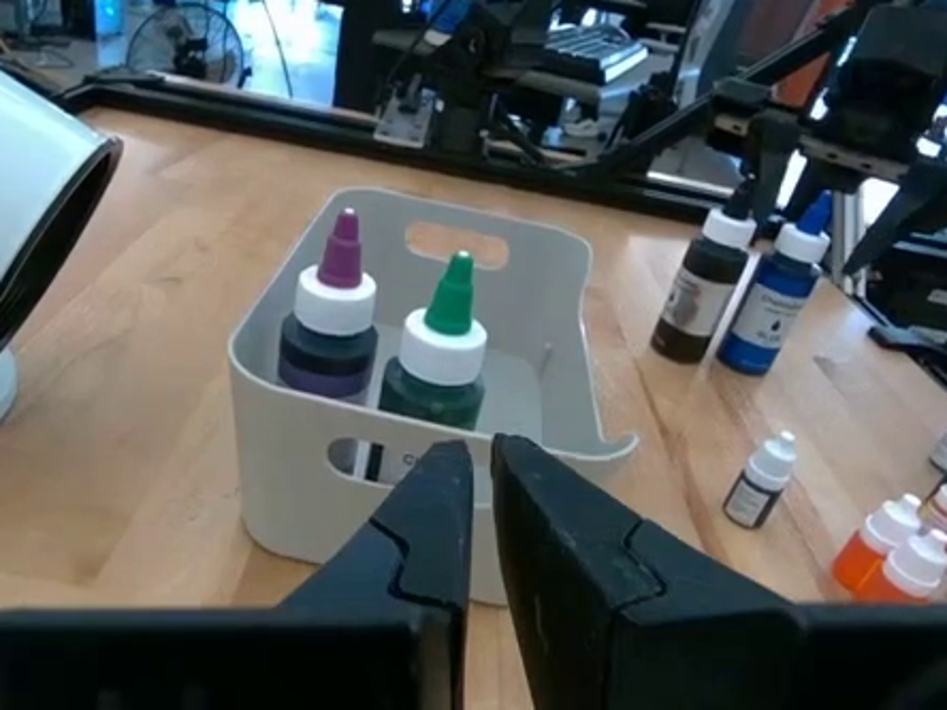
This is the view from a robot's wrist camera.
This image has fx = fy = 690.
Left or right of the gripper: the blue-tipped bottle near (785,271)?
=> right
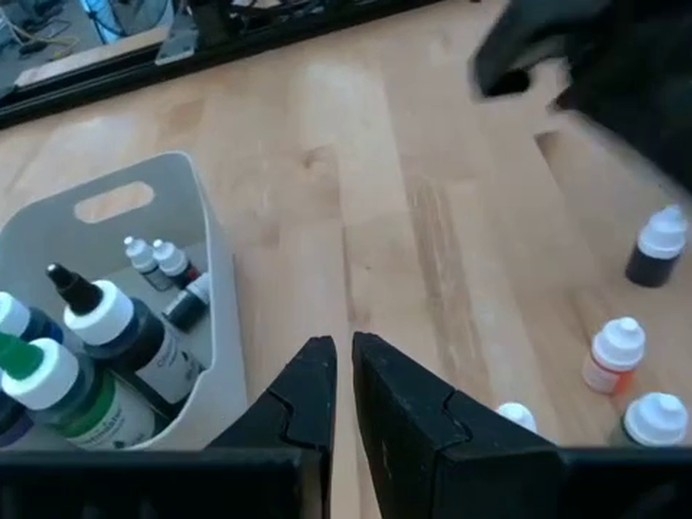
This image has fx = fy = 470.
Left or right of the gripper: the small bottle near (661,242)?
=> right
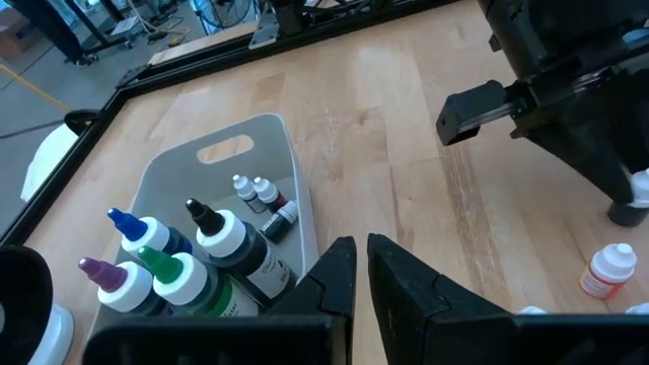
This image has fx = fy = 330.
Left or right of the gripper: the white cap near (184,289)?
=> left
